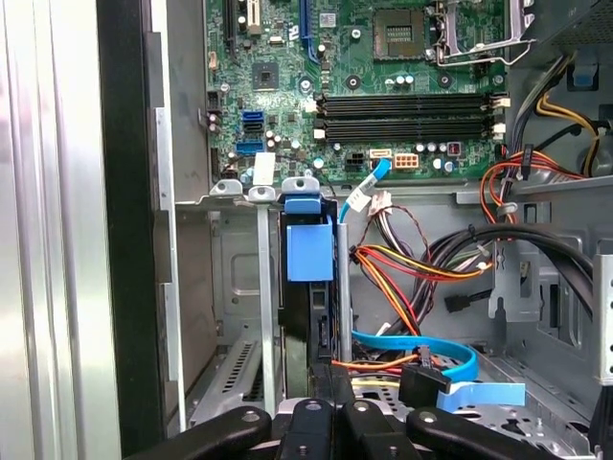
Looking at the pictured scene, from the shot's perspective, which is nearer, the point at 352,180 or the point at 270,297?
the point at 270,297

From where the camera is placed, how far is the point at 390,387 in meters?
0.172

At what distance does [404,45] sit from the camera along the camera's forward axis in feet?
1.004

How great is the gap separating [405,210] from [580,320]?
0.469 ft

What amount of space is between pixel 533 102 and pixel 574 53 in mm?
46

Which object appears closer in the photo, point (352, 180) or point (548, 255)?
point (548, 255)

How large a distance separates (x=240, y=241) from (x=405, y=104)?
0.584 feet

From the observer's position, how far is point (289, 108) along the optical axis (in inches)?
12.22

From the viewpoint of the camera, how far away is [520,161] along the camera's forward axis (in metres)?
0.281

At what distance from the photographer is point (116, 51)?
15.6cm

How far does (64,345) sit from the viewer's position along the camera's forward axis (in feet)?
1.116

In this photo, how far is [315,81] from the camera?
0.310 metres

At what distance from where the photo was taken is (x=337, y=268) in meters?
0.187

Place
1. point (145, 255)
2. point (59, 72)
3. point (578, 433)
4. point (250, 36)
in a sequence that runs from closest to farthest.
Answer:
1. point (145, 255)
2. point (578, 433)
3. point (250, 36)
4. point (59, 72)

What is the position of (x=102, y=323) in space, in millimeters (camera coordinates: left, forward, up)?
(185, 340, -80)

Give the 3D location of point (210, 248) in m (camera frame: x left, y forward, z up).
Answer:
(0.083, 0.326, -0.012)

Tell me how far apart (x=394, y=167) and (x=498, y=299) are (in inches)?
5.04

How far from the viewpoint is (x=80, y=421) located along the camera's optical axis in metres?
0.344

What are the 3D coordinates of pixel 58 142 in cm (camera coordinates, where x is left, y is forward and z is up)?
(21.9, 33.1, 8.2)

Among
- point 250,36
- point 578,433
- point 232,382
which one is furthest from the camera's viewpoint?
point 250,36

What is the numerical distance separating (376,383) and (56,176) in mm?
323

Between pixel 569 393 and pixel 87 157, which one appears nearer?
pixel 569 393

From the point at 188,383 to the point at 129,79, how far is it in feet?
0.572
